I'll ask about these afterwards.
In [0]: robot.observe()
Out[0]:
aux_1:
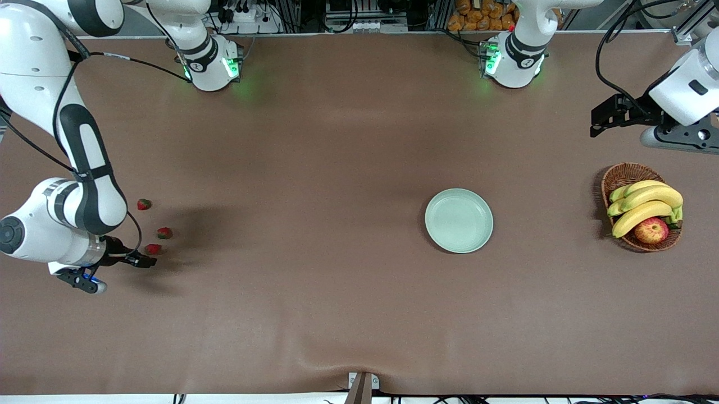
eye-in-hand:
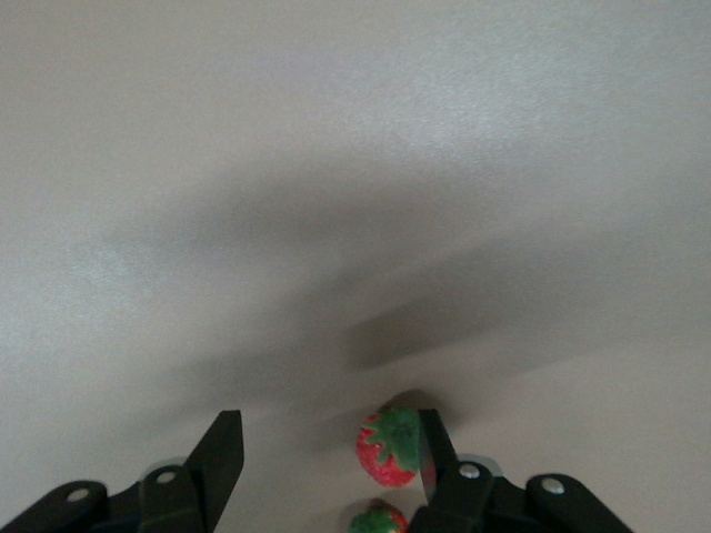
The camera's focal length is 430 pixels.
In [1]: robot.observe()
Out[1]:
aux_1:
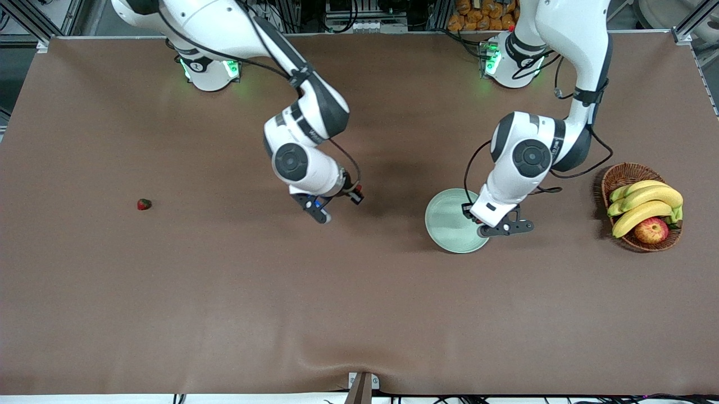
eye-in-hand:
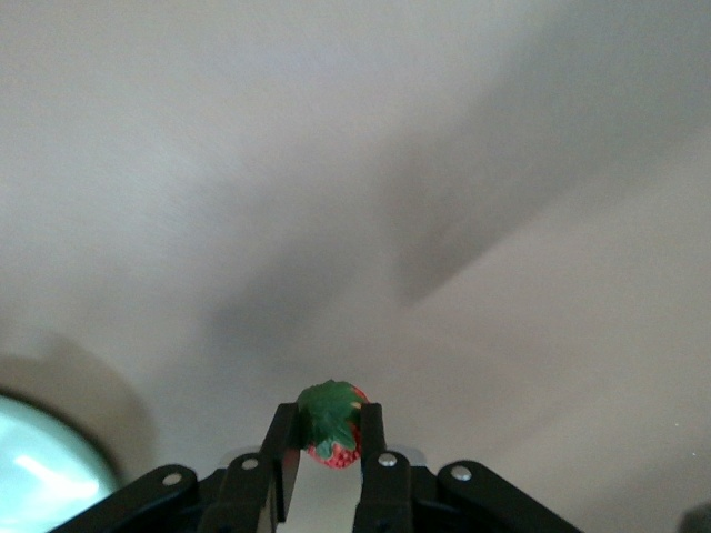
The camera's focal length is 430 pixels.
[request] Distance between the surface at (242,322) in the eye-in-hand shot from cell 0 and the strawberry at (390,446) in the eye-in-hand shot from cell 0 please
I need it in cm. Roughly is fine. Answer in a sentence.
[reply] The Euclidean distance from the surface at (242,322) in the eye-in-hand shot from cell 0 to the strawberry at (390,446) in the eye-in-hand shot from cell 0 measures 8 cm.
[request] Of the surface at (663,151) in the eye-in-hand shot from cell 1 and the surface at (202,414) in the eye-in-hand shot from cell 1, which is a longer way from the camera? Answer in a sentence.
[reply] Measured from the camera, the farther of the surface at (663,151) in the eye-in-hand shot from cell 1 and the surface at (202,414) in the eye-in-hand shot from cell 1 is the surface at (202,414) in the eye-in-hand shot from cell 1.
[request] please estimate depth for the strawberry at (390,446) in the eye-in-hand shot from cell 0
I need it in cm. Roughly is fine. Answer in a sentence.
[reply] The distance from the camera to the strawberry at (390,446) in the eye-in-hand shot from cell 0 is 18 cm.
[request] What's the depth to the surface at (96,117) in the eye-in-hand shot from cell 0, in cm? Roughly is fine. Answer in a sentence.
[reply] The surface at (96,117) in the eye-in-hand shot from cell 0 lies at roughly 18 cm from the camera.
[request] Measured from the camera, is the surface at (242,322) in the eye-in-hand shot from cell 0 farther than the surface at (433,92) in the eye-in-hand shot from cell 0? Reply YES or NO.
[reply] YES
